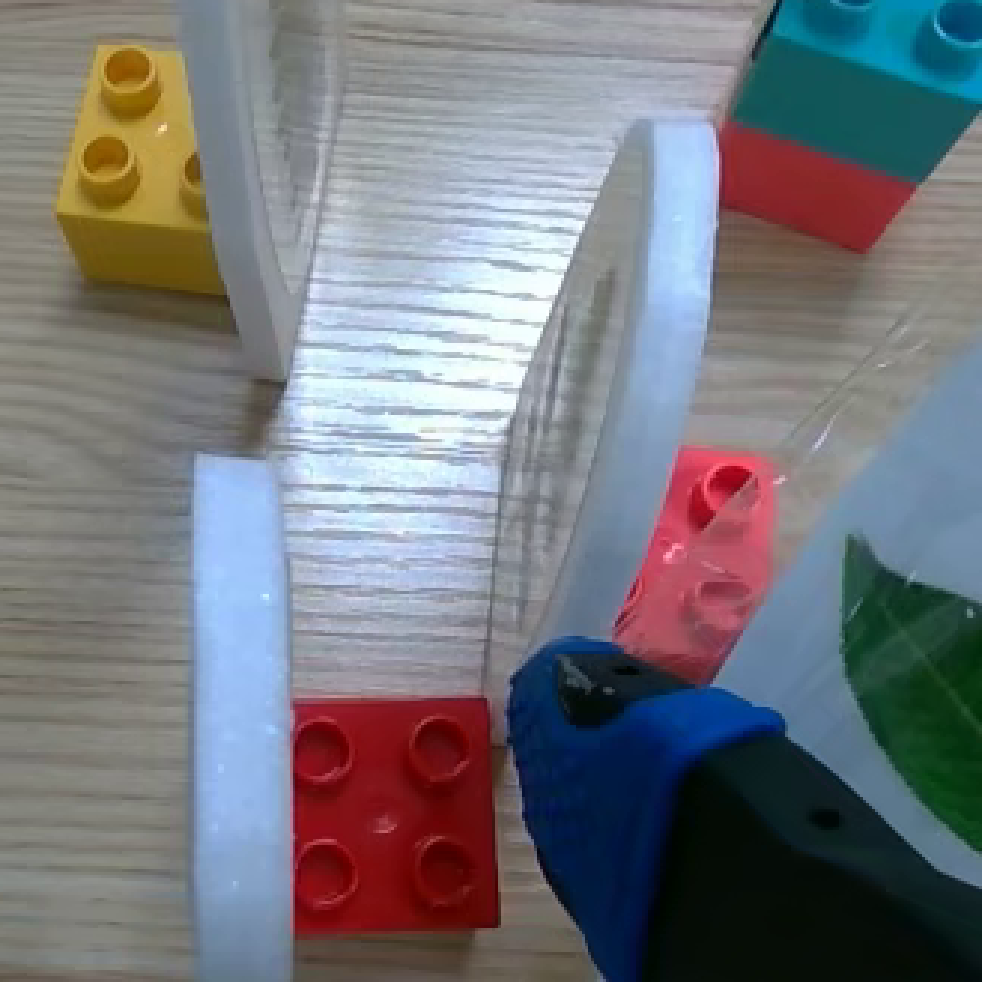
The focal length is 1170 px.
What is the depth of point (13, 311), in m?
0.199
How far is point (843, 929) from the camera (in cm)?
8.4
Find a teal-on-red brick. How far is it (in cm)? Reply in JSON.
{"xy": [879, 73], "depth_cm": 16.7}
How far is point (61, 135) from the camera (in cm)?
20.7
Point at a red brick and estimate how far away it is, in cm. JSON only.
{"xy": [395, 810], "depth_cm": 16.1}
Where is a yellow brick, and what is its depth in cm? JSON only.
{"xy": [129, 165], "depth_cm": 17.9}
